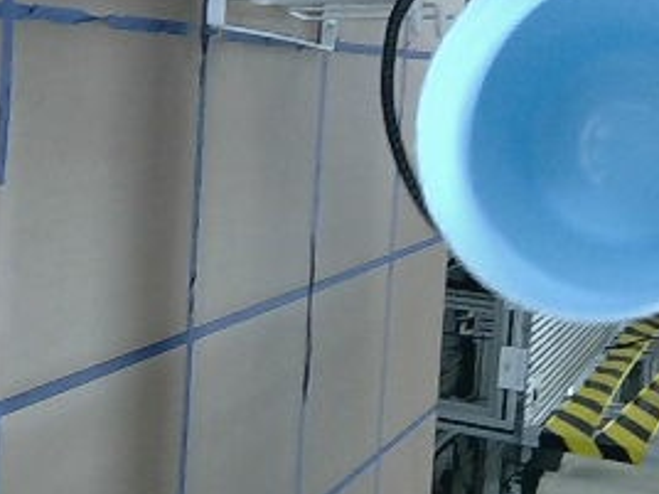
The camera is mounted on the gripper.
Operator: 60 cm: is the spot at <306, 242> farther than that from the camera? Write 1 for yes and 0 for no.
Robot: 1
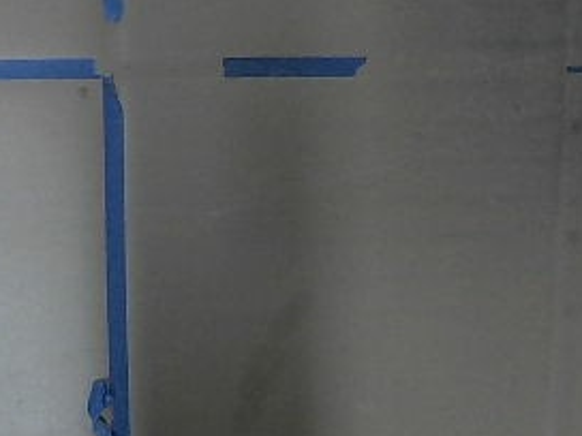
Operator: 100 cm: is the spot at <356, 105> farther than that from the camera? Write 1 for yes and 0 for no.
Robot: 0
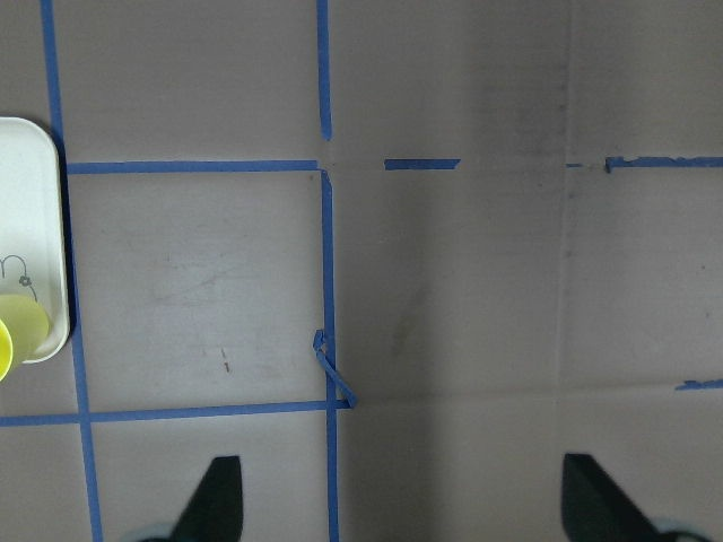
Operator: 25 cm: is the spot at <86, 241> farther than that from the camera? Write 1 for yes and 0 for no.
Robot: 1
